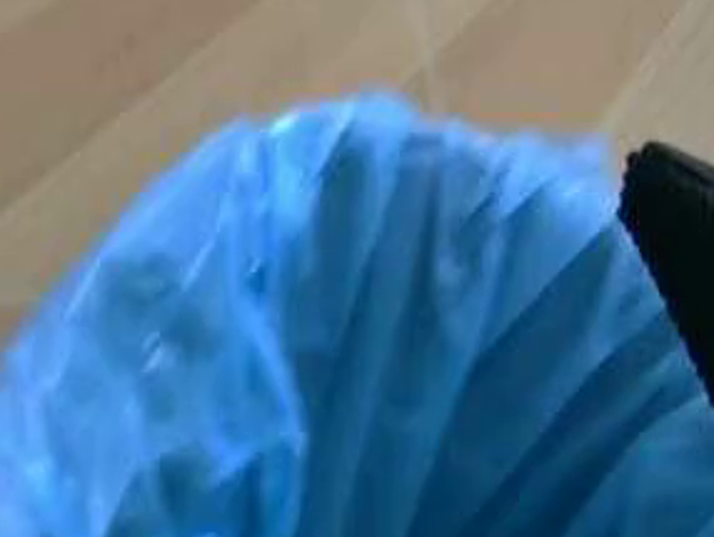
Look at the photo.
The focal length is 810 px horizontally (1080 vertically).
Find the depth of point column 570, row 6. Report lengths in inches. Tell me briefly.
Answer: 30.9 inches or so.
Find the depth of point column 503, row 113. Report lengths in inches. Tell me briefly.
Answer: 27.6 inches or so.
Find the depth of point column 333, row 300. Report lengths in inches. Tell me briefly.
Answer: 13.7 inches or so.
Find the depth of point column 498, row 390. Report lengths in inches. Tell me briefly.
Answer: 13.6 inches or so.
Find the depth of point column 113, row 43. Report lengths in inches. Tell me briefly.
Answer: 26.4 inches or so.
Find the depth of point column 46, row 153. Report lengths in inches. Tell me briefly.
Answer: 23.6 inches or so.
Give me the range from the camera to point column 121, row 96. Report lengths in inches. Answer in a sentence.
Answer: Its depth is about 25.3 inches.
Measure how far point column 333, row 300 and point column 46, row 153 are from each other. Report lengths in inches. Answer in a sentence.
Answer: I'd say 13.8 inches.
